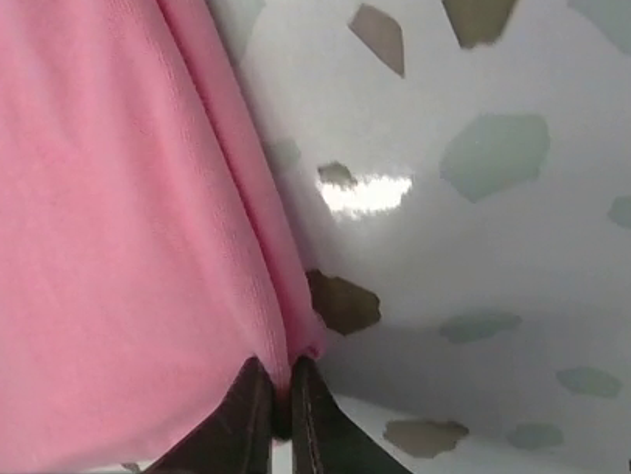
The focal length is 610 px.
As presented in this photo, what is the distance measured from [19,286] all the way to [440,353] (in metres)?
0.118

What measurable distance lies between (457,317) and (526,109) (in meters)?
0.043

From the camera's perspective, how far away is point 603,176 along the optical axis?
105 millimetres

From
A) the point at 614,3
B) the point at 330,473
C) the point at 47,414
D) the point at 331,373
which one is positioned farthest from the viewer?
the point at 47,414

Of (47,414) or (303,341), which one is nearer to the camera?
(303,341)

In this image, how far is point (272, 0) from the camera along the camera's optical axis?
4.64 inches

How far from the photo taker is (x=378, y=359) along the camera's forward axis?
13.9cm

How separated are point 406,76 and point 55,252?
0.332 ft

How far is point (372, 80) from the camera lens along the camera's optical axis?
116mm

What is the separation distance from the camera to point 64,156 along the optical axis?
14.4 centimetres

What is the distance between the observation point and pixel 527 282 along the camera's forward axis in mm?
118

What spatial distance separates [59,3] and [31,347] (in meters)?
0.100

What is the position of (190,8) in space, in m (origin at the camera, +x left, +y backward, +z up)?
(0.024, -0.122, 0.044)

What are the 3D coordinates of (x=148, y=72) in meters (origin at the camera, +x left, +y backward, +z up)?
(0.034, -0.125, 0.033)

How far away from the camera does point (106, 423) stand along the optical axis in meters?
0.174

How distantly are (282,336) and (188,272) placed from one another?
0.026m

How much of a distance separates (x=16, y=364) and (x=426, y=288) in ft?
0.434

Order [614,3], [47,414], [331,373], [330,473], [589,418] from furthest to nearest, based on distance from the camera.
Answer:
[47,414] > [331,373] > [589,418] > [614,3] > [330,473]

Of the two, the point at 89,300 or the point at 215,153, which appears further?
the point at 89,300

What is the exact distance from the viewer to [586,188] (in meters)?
0.107

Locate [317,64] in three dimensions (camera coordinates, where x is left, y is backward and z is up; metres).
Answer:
(0.000, -0.119, 0.032)

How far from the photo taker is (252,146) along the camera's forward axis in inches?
5.05
